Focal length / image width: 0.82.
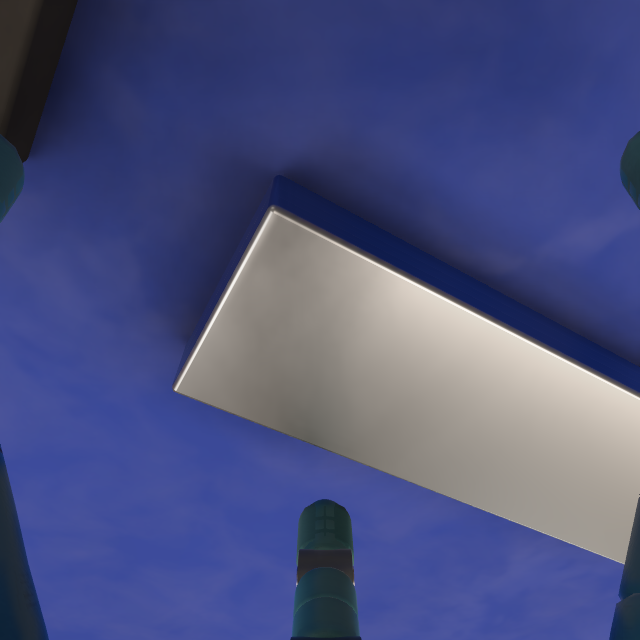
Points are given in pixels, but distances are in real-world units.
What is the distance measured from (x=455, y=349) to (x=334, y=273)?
0.046m

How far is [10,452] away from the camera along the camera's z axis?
22.7 cm

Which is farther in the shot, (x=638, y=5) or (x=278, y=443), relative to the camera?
(x=278, y=443)

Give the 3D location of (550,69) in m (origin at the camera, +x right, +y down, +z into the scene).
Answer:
(0.061, -0.066, 0.140)

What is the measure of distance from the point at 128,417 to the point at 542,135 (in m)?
0.180

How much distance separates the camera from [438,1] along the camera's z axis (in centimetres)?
13.2

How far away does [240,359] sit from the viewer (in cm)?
16.5

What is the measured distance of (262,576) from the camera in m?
0.282

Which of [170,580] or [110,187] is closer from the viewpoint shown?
[110,187]

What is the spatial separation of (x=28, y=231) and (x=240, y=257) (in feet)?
0.243

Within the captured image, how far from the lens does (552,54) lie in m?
0.138

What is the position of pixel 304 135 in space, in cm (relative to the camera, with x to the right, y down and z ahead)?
(-0.4, -5.2, 15.0)

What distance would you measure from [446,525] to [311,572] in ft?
0.411

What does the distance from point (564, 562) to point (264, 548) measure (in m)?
0.155

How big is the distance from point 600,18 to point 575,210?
0.052 metres

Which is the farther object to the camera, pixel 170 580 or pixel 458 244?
pixel 170 580

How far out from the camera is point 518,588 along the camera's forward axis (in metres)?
0.289

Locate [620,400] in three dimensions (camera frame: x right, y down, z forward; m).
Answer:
(0.099, 0.027, 0.175)

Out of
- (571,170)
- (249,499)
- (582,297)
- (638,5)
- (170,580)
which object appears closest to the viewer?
(638,5)

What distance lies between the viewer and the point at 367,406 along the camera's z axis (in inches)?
6.95

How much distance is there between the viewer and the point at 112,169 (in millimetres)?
156

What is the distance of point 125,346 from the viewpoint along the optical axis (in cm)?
19.4

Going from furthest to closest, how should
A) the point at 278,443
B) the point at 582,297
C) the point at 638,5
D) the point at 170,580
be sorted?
the point at 170,580, the point at 278,443, the point at 582,297, the point at 638,5
